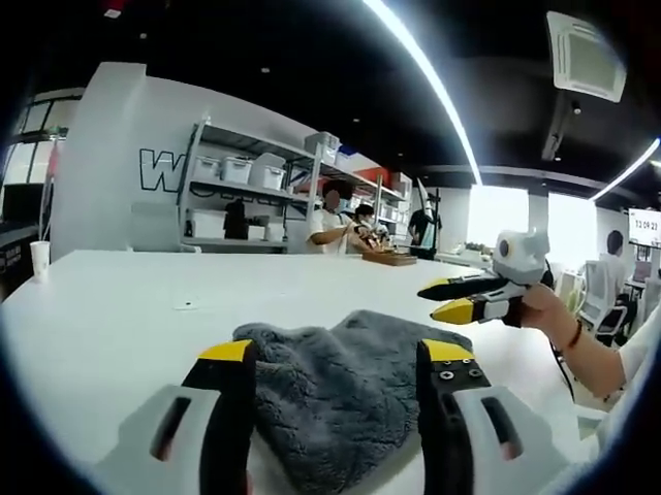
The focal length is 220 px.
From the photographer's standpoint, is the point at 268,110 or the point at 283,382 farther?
the point at 268,110

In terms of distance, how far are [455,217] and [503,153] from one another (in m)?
2.319

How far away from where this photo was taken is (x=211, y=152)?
2092 mm

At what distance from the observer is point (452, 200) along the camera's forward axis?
5.196m

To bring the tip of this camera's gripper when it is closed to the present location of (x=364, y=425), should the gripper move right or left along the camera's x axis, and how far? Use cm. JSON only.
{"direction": "right", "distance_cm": 2.1}

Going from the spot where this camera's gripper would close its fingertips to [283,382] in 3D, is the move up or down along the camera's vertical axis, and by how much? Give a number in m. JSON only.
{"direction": "down", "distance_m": 0.045}

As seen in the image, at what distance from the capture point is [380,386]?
0.136 meters

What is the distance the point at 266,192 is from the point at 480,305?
2209 millimetres

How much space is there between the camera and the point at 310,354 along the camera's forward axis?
18.2 cm

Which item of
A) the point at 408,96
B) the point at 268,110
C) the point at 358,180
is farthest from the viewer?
the point at 358,180

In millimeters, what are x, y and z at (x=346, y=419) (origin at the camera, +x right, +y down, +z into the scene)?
(8, 108, 106)

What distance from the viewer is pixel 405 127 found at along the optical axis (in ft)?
10.309

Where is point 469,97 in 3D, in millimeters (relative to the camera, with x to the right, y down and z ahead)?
(1807, -2009, 1984)

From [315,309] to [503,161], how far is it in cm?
514.0

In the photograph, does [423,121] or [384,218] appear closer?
[423,121]

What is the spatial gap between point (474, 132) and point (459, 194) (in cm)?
255.0

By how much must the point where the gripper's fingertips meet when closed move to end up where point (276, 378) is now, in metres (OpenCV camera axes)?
(-0.039, 0.044, 0.007)

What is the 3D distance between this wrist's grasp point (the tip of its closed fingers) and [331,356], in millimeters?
69

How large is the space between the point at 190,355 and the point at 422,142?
14.470 ft

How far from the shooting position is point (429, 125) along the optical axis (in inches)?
115.06

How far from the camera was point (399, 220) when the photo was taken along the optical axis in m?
4.519

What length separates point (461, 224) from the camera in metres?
5.028

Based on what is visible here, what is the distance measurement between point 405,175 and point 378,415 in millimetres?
5737

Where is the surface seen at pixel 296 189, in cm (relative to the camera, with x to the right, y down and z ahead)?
(-52.7, -81.3, 296.0)

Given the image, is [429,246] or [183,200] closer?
[183,200]

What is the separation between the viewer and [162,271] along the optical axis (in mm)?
469

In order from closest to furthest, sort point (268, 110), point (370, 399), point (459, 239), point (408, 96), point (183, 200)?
point (370, 399) < point (183, 200) < point (408, 96) < point (268, 110) < point (459, 239)
